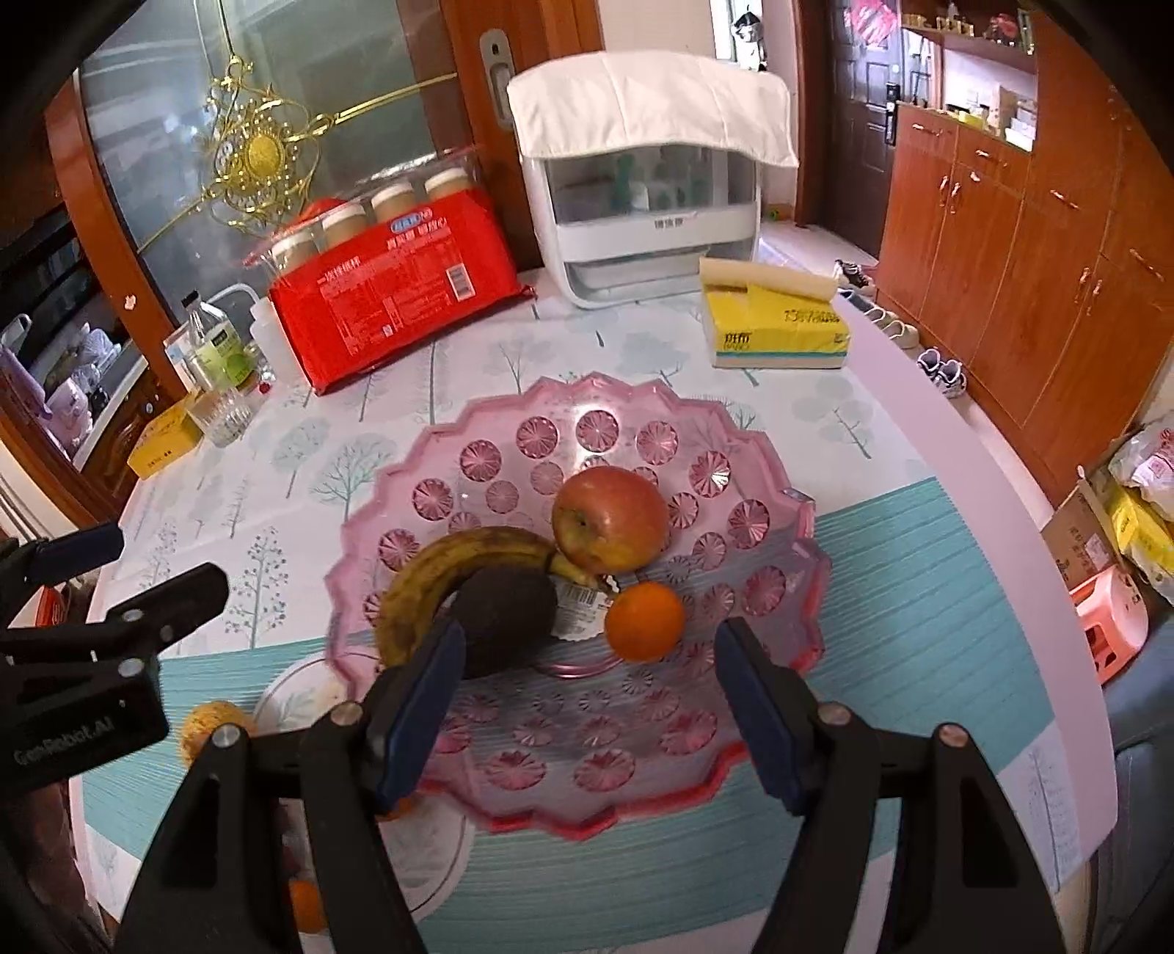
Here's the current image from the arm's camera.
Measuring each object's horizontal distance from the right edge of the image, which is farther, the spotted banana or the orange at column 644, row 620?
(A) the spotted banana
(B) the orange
(A)
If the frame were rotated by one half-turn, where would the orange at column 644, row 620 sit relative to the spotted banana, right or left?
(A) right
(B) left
(B)
